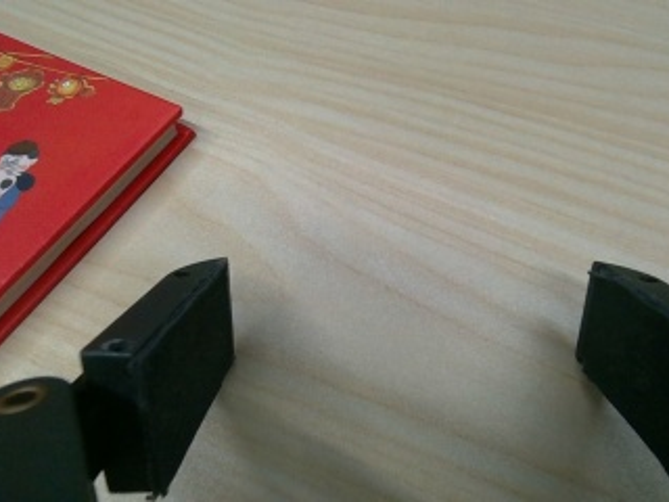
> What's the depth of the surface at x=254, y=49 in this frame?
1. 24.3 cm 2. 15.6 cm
2
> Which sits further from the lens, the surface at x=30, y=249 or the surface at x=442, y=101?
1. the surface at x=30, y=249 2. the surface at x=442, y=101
2
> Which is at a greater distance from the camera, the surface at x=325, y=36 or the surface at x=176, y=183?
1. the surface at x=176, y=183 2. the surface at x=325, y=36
2
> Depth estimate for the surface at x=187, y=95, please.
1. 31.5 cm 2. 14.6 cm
2
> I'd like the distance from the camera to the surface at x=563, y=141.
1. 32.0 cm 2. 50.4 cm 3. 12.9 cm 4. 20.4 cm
3
